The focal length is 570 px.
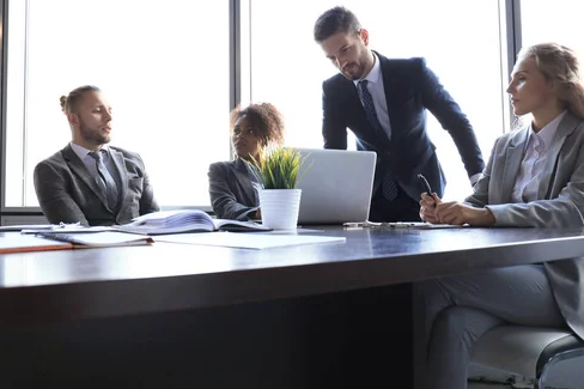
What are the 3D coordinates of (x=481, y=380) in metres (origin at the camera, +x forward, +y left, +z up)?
(3.05, -1.00, -0.97)

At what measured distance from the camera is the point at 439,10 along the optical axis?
3337 millimetres

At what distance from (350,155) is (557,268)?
2.39 feet

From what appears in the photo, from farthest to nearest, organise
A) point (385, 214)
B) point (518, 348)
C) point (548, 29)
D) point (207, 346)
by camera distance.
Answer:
point (548, 29), point (385, 214), point (518, 348), point (207, 346)

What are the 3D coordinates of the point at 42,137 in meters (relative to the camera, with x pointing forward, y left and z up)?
(3.82, 1.68, 0.39)

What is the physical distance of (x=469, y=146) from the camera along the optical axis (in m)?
2.69

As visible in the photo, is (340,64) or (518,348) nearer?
(518,348)

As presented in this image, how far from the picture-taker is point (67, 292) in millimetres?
501

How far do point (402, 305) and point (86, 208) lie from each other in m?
2.15

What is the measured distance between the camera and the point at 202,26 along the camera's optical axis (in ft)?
12.4

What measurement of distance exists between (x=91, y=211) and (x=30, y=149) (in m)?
1.27

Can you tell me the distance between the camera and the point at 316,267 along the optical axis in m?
0.67

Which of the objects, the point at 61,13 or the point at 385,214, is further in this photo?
the point at 61,13

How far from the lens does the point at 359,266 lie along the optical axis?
28.3 inches

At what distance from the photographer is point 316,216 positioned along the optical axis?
203cm

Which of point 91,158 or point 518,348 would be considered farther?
point 91,158

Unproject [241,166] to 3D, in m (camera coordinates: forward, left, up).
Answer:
(2.86, 0.26, 0.14)

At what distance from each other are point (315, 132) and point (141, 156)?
42.3 inches

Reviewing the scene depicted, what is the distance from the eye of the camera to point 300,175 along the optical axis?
6.29 ft

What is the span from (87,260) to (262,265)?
0.24 metres

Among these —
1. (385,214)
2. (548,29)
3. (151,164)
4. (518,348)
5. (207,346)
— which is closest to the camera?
(207,346)

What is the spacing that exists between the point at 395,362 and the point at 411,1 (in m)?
2.78

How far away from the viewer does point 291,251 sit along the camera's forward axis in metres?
0.83
